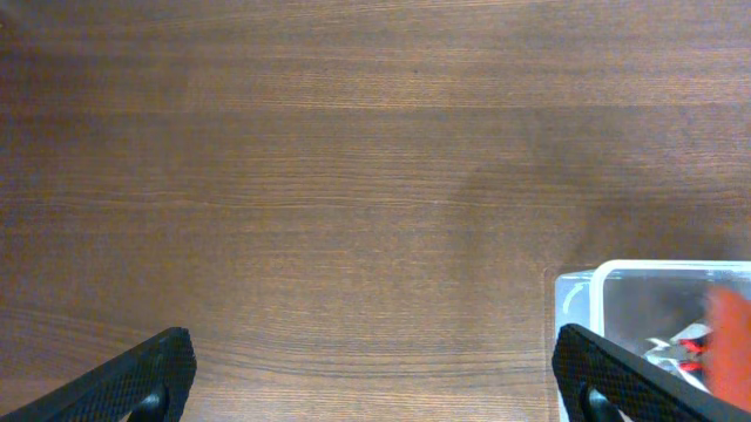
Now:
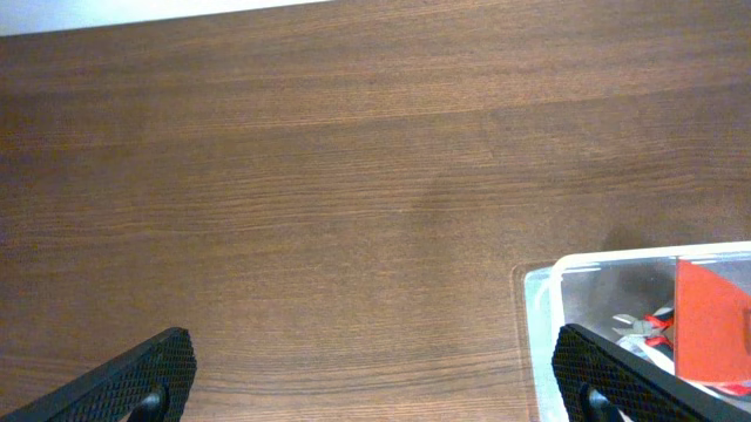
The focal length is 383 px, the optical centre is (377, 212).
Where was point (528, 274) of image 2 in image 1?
[560, 277]
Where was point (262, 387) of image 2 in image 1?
[283, 365]
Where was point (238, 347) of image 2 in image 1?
[263, 324]
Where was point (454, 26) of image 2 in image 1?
[504, 20]
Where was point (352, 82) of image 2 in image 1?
[396, 69]
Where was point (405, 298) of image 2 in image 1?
[433, 290]
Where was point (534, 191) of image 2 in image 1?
[572, 194]
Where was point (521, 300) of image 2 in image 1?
[550, 302]
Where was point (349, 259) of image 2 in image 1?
[379, 246]
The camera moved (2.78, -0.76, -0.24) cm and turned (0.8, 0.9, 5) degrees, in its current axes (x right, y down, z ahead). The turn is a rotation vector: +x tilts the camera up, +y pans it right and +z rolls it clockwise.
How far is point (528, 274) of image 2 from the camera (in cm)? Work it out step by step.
Same point in image 1: (560, 277)
Lens distortion: small
Without the rotation = (560, 277) rotated by (-0.8, -0.9, -5) degrees = (558, 266)
Parallax in x = 558 - 528 = 30 px
Pixels from centre = 558 - 377 = 181 px
Depth = (focal length * move right - pixels from centre * move ahead) / parallax = (383 * 2.78 - 181 * (-0.24)) / 30 = (1064.74 - (-43.44)) / 30 = 1108.18 / 30 = 36.9 cm
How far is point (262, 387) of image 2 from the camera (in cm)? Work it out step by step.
Same point in image 1: (283, 365)
Lens distortion: small
Without the rotation = (283, 365) rotated by (-0.8, -0.9, -5) degrees = (290, 380)
Parallax in x = 290 - 262 = 28 px
Pixels from centre = 290 - 377 = -87 px
Depth = (focal length * move right - pixels from centre * move ahead) / parallax = (383 * 2.78 - (-87) * (-0.24)) / 28 = (1064.74 - 20.88) / 28 = 1043.86 / 28 = 37.3 cm
